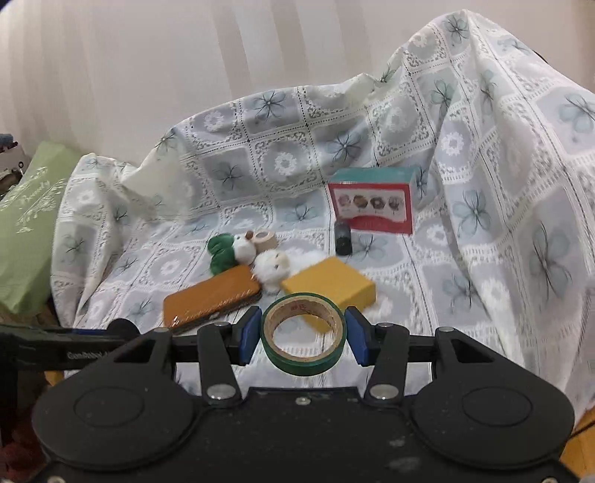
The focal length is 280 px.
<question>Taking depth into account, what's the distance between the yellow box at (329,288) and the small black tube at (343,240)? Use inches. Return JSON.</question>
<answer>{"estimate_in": 4.8}</answer>
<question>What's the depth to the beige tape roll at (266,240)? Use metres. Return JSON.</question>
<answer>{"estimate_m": 0.475}</answer>
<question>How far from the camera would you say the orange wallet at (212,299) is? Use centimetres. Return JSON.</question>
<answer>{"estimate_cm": 37.3}</answer>
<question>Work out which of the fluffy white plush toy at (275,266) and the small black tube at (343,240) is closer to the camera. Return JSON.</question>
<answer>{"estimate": "fluffy white plush toy"}</answer>
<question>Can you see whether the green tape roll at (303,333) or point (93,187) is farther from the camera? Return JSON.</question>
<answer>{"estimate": "point (93,187)"}</answer>
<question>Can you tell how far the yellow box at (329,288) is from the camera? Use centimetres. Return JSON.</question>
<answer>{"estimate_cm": 32.7}</answer>
